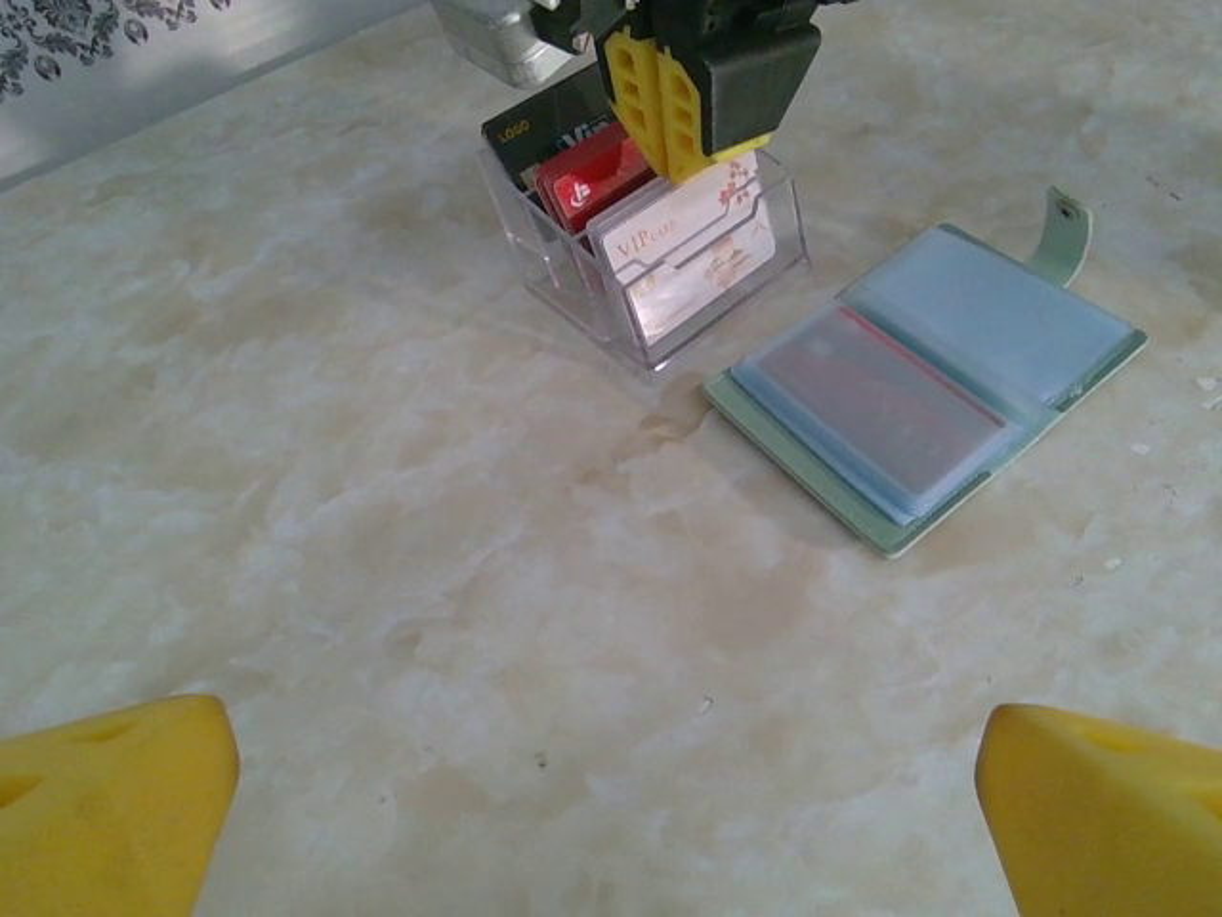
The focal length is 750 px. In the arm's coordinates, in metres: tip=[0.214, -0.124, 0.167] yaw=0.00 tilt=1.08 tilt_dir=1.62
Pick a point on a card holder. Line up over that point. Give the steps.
Card holder: at (646, 306)
Where the gripper would land: (649, 889)
Offset right in the image ≈ 0.006 m
Offset up in the image ≈ 0.212 m
Image right, in the arm's axes = (cos(yaw), sin(yaw)) = (cos(0.00), sin(0.00)) = (1.000, 0.000)
Image up, in the arm's axes = (-sin(yaw), cos(yaw)) = (0.000, 1.000)
Move = offset right × image right + offset up × image up = 0.006 × (1.000, 0.000) + 0.212 × (0.000, 1.000) = (0.006, 0.212) m
New position = tip + move = (0.214, -0.124) + (0.006, 0.212) = (0.220, 0.088) m
Length of the move = √(0.006² + 0.212²) = 0.212 m
Already lined up (within 0.02 m)? 0.212 ≥ 0.02, so no
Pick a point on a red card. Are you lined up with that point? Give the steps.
Red card: at (592, 176)
Where the gripper would land: (649, 889)
Offset right in the image ≈ -0.014 m
Offset up in the image ≈ 0.259 m
Image right, in the arm's axes = (cos(yaw), sin(yaw)) = (cos(0.00), sin(0.00)) = (1.000, 0.000)
Image up, in the arm's axes = (-sin(yaw), cos(yaw)) = (0.000, 1.000)
Move = offset right × image right + offset up × image up = -0.014 × (1.000, 0.000) + 0.259 × (0.000, 1.000) = (-0.014, 0.259) m
New position = tip + move = (0.214, -0.124) + (-0.014, 0.259) = (0.200, 0.135) m
Length of the move = √((-0.014)² + 0.259²) = 0.259 m
Lined up (within 0.02 m)? 0.259 ≥ 0.02, so no
